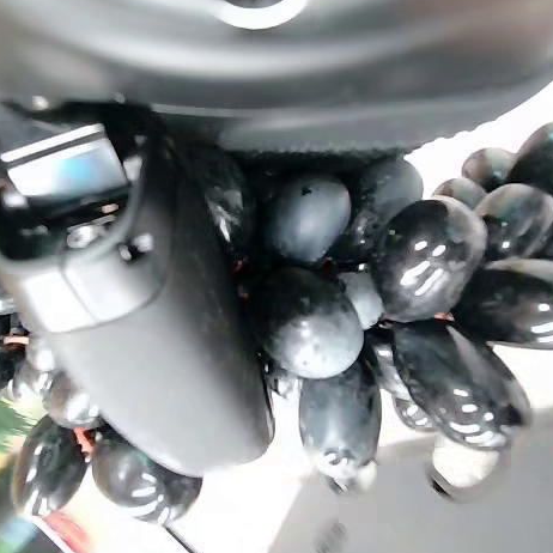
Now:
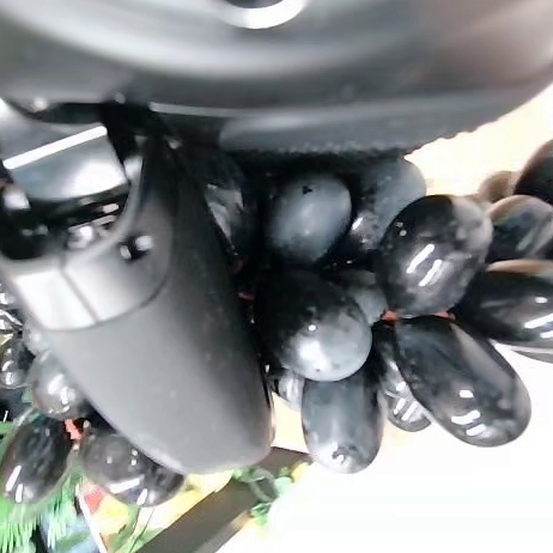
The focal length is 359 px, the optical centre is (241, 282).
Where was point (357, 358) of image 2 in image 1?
moved
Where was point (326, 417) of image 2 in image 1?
moved
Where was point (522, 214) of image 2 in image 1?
moved
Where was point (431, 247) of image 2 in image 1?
moved
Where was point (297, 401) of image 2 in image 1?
on the gripper
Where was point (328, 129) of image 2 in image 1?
on the gripper
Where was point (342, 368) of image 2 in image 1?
moved
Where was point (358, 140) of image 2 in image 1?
on the gripper
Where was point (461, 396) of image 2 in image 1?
moved
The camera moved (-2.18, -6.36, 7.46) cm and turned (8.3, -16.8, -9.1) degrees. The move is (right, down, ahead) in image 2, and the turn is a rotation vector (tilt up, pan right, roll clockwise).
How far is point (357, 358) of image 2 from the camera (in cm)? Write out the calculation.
In image 1: it moved, so can't triangulate
Estimated depth ≈ 7.4 cm
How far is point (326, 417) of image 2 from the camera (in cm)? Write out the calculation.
In image 1: it moved, so can't triangulate
Estimated depth ≈ 8.6 cm
